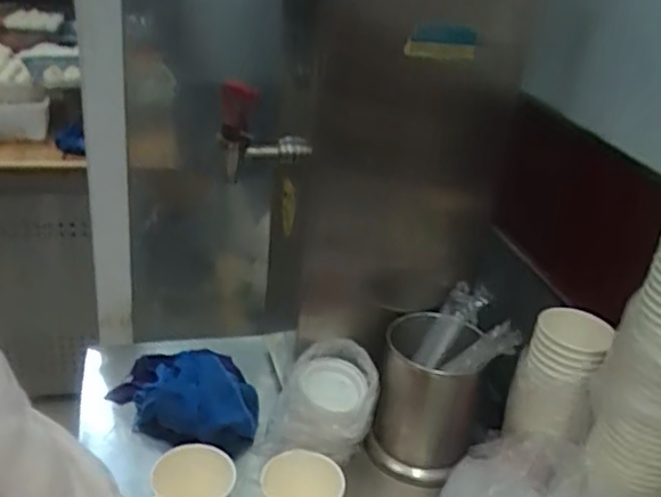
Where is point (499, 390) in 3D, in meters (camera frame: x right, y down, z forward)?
(0.246, 0.206, 1.005)

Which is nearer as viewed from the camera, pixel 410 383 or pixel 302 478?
pixel 302 478

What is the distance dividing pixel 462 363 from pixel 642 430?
229 mm

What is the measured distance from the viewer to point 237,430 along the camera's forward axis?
2.939 feet

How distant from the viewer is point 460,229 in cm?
101.4

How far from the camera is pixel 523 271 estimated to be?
3.394 feet

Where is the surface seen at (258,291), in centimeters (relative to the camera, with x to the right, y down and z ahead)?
(-14.5, 8.6, 138.3)

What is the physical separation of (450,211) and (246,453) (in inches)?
17.38

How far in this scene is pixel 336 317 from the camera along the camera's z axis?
38.68 inches

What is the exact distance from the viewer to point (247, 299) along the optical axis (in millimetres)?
1411

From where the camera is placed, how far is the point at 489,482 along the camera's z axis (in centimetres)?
70.0

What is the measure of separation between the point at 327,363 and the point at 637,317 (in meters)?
0.405

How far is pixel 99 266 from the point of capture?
42.79 inches

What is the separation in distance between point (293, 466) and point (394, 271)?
34.4cm

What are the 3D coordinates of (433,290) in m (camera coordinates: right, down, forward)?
(0.139, 0.056, 0.932)

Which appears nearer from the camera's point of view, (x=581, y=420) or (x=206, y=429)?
(x=581, y=420)

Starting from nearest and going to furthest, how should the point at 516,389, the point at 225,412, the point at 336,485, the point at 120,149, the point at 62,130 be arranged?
the point at 336,485, the point at 516,389, the point at 225,412, the point at 120,149, the point at 62,130

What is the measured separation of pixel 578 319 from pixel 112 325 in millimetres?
704

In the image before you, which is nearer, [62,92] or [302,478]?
[302,478]

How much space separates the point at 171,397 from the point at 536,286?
551 millimetres

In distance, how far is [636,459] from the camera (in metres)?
0.659

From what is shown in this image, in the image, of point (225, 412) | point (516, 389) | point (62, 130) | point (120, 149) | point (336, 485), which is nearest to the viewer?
point (336, 485)

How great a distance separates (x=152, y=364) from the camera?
3.174 feet
